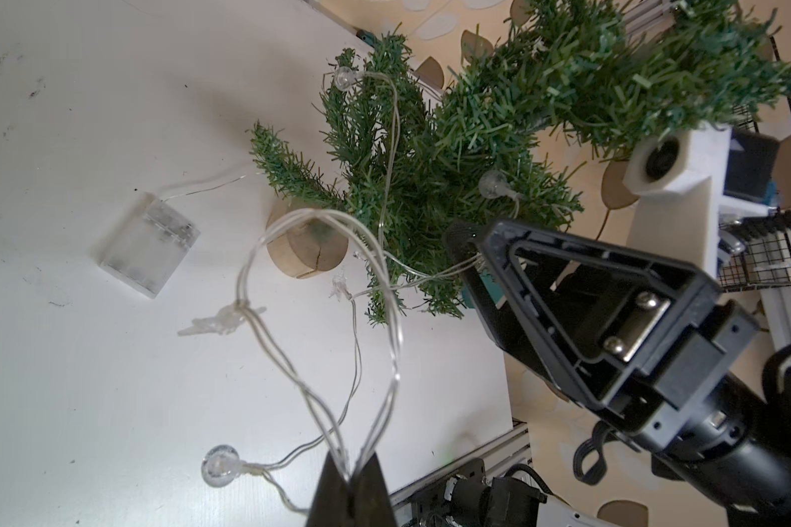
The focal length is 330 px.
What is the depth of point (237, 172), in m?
0.403
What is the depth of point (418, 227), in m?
0.267
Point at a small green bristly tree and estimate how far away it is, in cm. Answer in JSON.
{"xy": [565, 77], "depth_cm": 17.0}
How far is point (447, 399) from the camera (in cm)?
59.1
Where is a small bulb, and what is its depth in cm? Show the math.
Pixel: (221, 466)
Endpoints: (208, 451), (232, 481)
Apparent size = √((232 − 208)² + (481 − 451)²) = 38 px
Physical size ≈ 3.8 cm
Depth = focal length × physical size ÷ apparent size = 330 × 3.8 ÷ 38 = 33.0 cm
